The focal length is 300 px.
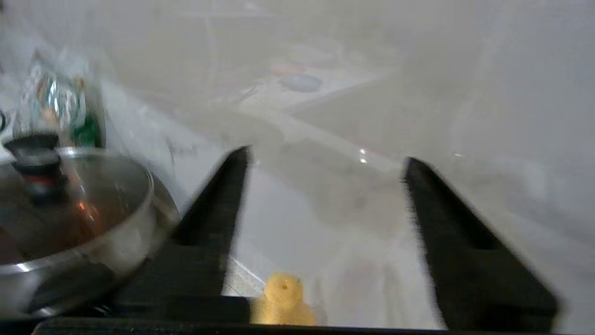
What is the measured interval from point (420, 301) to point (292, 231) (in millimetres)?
153

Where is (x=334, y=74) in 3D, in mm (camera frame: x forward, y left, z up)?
(274, -32, 89)

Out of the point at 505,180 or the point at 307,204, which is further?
the point at 307,204

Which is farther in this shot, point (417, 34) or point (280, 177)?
point (280, 177)

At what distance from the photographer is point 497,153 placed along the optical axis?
22.1 centimetres

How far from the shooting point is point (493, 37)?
0.203 meters

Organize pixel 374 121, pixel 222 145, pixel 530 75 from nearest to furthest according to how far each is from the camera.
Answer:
pixel 530 75, pixel 374 121, pixel 222 145

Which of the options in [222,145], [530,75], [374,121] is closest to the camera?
[530,75]

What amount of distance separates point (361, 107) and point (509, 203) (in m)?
0.138

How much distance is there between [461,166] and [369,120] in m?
0.083

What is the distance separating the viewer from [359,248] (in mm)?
317

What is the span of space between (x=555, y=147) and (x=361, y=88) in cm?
14.4

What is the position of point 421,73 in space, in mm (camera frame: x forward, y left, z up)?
(233, -95, 76)

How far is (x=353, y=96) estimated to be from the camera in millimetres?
271

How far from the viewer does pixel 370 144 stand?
275 mm

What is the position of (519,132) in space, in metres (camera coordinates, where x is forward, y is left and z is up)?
(0.210, -0.155, 0.027)

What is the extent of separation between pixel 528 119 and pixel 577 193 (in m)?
0.058

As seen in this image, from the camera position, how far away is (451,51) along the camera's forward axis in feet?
0.717

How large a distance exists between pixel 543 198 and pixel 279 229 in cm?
25.6

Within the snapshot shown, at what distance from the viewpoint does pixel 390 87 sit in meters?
0.250

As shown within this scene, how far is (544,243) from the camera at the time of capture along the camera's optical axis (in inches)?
8.57

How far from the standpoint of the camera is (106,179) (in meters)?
0.498

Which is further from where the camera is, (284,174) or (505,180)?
(284,174)
